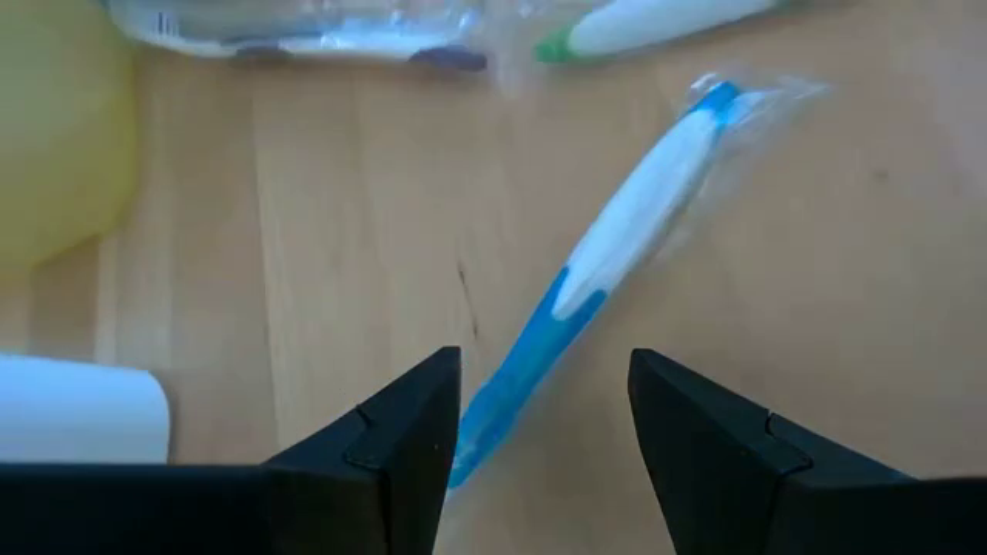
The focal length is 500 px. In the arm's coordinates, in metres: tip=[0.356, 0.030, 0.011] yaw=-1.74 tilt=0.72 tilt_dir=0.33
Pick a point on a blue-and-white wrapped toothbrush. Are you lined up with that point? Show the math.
Blue-and-white wrapped toothbrush: pixel (619, 265)
Where the gripper would land, going straight down: (556, 372)
Offset right in the picture ≈ 0.017 m
Offset up in the picture ≈ 0.023 m
Picture right, in the arm's axes = (cos(yaw), sin(yaw)) = (cos(-1.74), sin(-1.74)) = (-0.168, -0.986)
Picture up, in the arm's axes = (-sin(yaw), cos(yaw)) = (0.986, -0.168)
Move = offset right × picture right + offset up × picture up = 0.017 × (-0.168, -0.986) + 0.023 × (0.986, -0.168) = (0.020, -0.021) m
New position = tip + move = (0.356, 0.030) + (0.020, -0.021) = (0.376, 0.009) m
Distance to move = √(0.020² + (-0.021)²) = 0.029 m
Lined up (within 0.02 m)? 0.029 ≥ 0.02, so no
